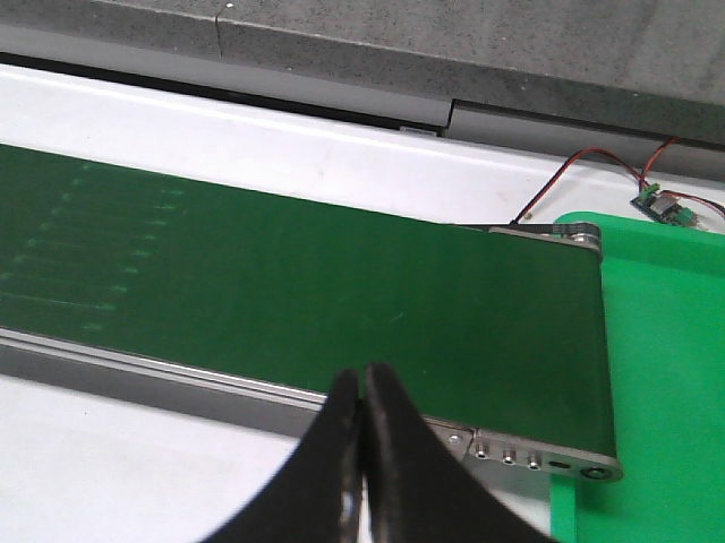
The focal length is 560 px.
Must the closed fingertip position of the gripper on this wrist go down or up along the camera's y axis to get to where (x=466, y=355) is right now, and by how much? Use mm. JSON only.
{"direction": "down", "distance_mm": 26}

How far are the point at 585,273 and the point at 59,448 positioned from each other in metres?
0.36

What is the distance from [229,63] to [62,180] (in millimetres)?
214

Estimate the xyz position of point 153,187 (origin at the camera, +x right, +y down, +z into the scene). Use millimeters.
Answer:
(-148, -51, 405)

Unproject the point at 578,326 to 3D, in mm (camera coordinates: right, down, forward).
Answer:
(137, 43, 350)

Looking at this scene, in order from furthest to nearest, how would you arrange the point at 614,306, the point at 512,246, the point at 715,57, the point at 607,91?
the point at 715,57 → the point at 607,91 → the point at 614,306 → the point at 512,246

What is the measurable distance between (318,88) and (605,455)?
0.42 meters

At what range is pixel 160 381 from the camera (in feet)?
1.09

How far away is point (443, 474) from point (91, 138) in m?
0.55

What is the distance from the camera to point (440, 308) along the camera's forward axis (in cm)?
35.5

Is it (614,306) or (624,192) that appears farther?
(624,192)

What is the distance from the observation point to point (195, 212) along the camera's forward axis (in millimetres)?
393

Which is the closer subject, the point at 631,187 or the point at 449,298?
the point at 449,298

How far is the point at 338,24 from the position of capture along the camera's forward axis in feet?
1.70

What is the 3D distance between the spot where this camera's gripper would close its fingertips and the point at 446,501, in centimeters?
5.0

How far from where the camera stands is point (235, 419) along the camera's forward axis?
36.3 centimetres

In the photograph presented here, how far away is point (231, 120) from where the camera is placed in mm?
566

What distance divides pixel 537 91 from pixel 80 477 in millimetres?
457

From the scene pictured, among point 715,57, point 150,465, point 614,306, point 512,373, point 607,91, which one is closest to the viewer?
point 512,373

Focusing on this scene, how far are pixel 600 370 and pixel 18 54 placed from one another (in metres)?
0.64

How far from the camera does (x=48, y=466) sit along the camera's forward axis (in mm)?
345

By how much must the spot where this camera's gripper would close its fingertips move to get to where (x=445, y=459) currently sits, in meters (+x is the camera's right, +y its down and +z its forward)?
(0.009, -0.004, -0.039)

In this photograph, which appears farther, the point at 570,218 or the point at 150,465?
the point at 570,218

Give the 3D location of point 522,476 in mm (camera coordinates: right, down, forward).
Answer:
(104, 139, 357)

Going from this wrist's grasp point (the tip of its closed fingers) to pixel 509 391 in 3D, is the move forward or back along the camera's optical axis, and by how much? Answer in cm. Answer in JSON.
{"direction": "forward", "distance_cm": 20.4}

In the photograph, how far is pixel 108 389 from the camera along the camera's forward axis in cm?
37.0

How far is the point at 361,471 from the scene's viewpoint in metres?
0.08
